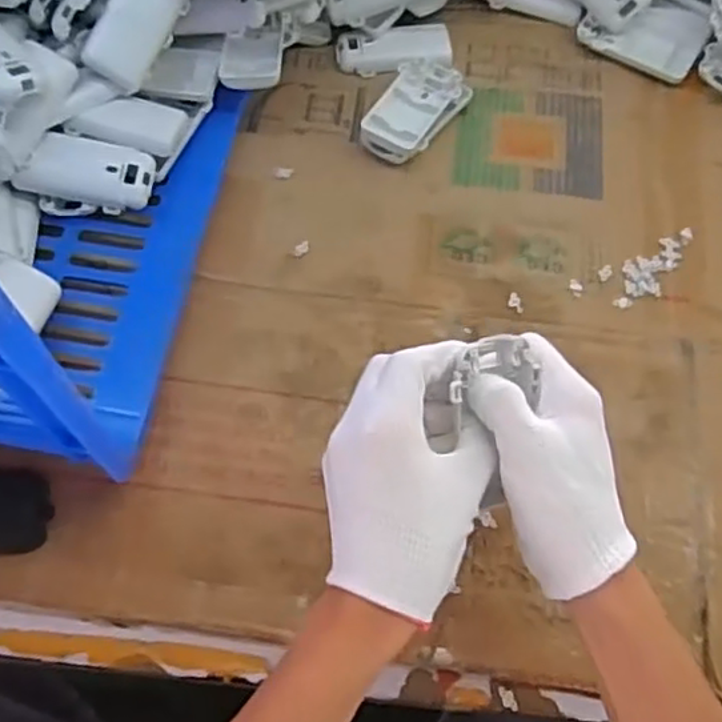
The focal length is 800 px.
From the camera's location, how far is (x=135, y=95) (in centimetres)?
55.7

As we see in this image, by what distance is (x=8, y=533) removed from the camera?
49.2 cm

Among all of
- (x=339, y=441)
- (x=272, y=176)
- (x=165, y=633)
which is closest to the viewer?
(x=339, y=441)

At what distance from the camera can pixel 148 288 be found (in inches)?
21.02

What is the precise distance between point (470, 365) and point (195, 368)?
217 millimetres

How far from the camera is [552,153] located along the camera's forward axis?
2.025 ft

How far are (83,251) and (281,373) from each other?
0.165 metres

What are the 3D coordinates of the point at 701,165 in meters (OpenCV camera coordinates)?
(0.260, -0.151, 0.621)

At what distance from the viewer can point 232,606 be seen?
1.590 feet

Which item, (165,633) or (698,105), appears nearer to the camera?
(165,633)

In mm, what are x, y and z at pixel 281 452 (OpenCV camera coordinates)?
(-54, 60, 529)

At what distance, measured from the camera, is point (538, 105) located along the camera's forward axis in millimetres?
636

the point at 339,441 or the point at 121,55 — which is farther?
the point at 121,55

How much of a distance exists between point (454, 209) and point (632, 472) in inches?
8.86

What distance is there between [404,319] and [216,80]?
0.737 ft

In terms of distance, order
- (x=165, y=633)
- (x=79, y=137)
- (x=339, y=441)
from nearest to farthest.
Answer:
1. (x=339, y=441)
2. (x=165, y=633)
3. (x=79, y=137)

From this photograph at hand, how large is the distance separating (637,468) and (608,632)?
0.501 feet

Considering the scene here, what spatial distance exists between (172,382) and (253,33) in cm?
27.8

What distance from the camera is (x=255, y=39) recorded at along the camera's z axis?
59.9cm

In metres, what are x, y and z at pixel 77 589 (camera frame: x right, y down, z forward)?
(-0.176, 0.141, 0.486)

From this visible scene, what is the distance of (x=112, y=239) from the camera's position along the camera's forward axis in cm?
55.0

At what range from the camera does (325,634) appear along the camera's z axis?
1.231 feet

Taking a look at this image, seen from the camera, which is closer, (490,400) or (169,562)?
(490,400)
